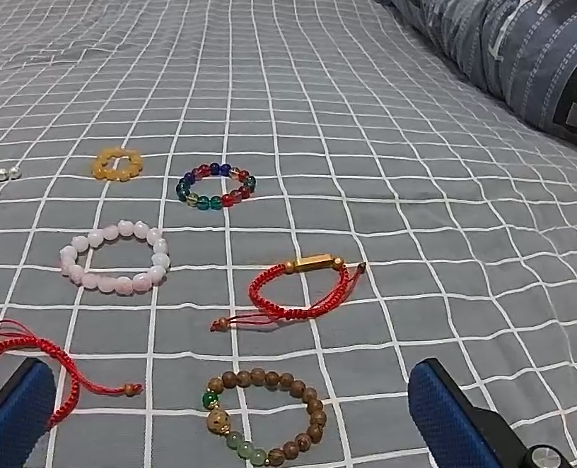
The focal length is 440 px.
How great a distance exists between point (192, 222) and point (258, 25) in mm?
643

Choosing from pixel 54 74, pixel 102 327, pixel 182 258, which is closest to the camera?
pixel 102 327

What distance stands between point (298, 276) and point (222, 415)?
0.391ft

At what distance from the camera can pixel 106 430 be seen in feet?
0.61

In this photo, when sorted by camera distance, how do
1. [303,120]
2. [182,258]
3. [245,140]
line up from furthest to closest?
[303,120] > [245,140] > [182,258]

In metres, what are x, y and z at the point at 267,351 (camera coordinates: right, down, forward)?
(-0.011, 0.067, 0.243)

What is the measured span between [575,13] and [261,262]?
57.1 centimetres

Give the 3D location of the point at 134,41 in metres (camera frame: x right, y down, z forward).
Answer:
(-0.265, -0.348, 0.687)

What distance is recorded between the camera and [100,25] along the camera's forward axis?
762mm

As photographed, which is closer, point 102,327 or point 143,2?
point 102,327

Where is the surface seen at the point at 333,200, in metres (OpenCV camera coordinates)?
(0.038, -0.028, 0.363)

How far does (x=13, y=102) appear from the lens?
46.9cm

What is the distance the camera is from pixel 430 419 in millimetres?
99

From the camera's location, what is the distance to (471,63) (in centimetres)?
69.5

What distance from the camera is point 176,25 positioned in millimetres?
781

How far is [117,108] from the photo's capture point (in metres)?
0.47

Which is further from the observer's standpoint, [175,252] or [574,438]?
[175,252]

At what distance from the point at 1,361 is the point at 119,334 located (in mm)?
74

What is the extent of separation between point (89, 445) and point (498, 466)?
0.610ft

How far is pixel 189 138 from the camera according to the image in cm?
41.6

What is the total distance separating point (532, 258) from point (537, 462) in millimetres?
317

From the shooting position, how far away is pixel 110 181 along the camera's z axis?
1.151 feet
